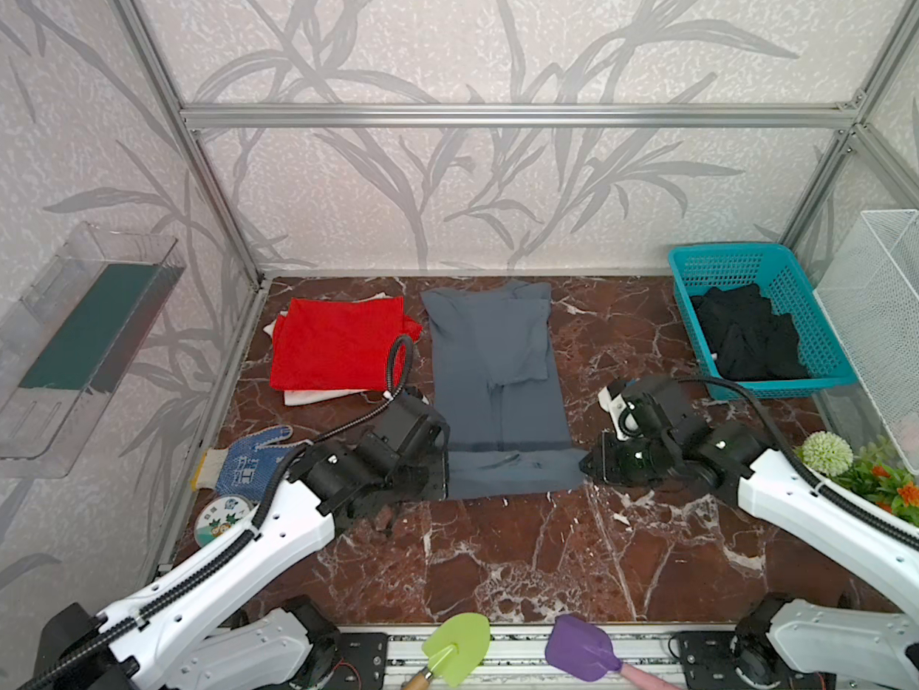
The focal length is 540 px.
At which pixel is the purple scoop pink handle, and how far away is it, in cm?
(583, 648), 74.6 cm
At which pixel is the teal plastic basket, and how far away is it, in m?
(787, 285), 1.115 m
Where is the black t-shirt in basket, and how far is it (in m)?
(742, 331), 1.067 m
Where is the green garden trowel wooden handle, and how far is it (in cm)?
(458, 645), 76.2 cm
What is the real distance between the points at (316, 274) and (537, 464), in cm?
72.9
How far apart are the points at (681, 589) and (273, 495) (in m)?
0.631
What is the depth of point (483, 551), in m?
0.854
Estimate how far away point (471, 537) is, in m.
0.866
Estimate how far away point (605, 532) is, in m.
0.872
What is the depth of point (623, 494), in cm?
91.3
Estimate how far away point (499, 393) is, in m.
1.034
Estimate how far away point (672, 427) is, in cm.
61.7
